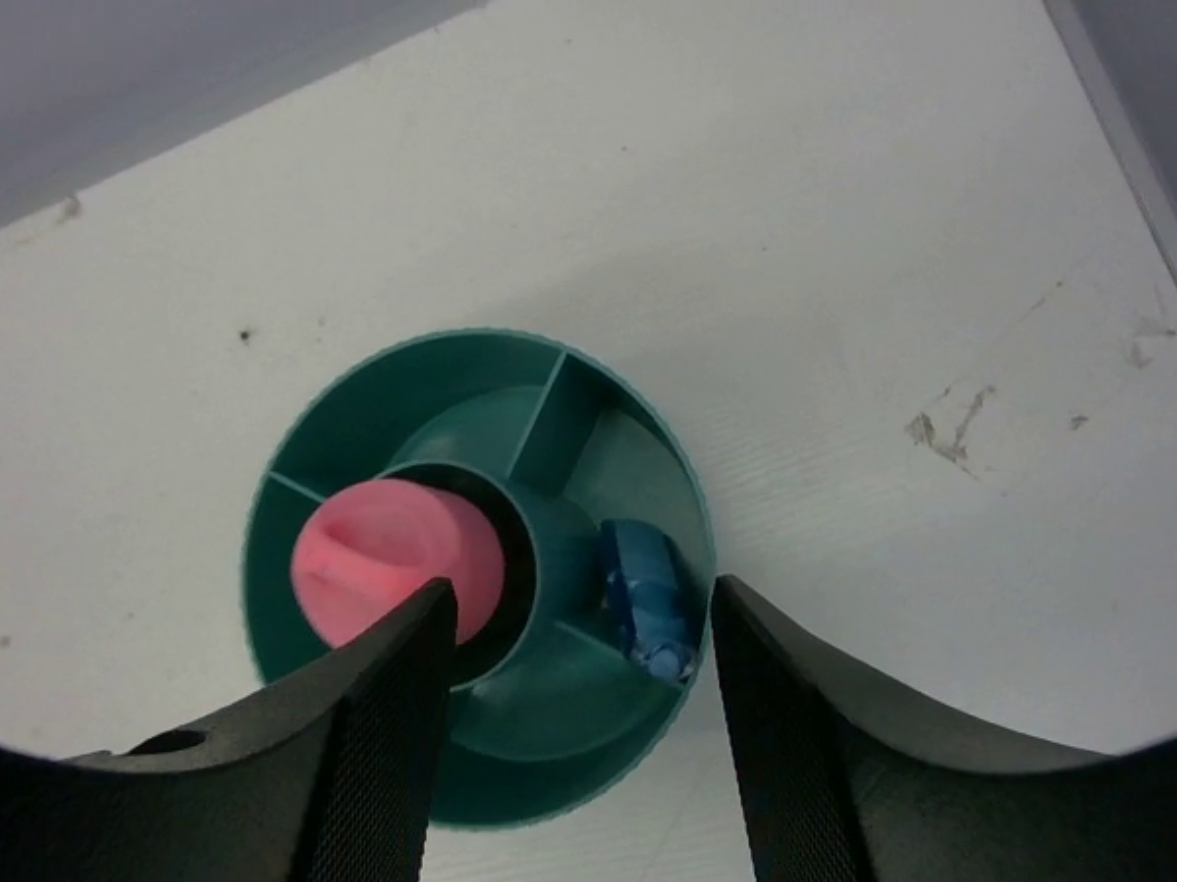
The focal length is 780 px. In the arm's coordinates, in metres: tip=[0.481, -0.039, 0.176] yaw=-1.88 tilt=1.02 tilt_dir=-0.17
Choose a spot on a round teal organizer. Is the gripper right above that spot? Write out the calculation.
Round teal organizer: at (500, 417)
Spot straight below the gripper: (648, 578)
Gap right in the picture: about -0.062 m
Gap up in the picture: about 0.060 m
Picture right, in the arm's axes = (cos(yaw), sin(yaw)) = (cos(-1.88), sin(-1.88)) = (-0.304, -0.953)
Picture up, in the arm's axes = (-sin(yaw), cos(yaw)) = (0.953, -0.304)
Move = gap right * picture right + gap up * picture up = -0.062 * (-0.304, -0.953) + 0.060 * (0.953, -0.304) = (0.076, 0.041) m
New position = tip + move = (0.481, -0.039) + (0.076, 0.041) = (0.557, 0.002) m
Distance to move = sqrt(0.076^2 + 0.041^2) = 0.086 m
Lined up (within 0.02 m)? 0.086 >= 0.02, so no
